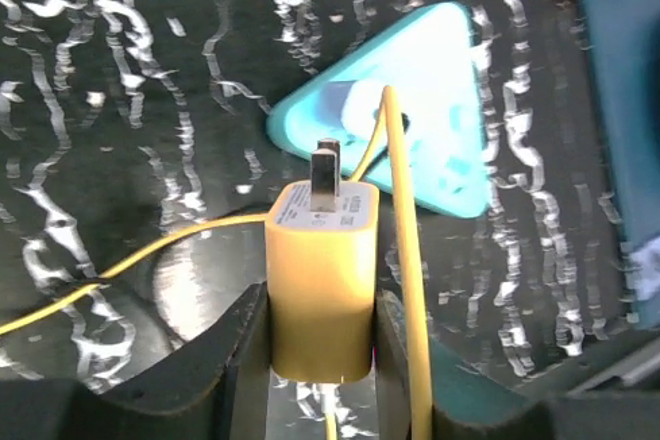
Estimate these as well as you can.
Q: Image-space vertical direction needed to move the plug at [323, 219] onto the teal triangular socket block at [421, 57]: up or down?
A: up
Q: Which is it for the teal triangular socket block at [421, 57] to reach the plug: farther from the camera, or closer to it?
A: closer
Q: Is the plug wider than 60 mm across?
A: Nope
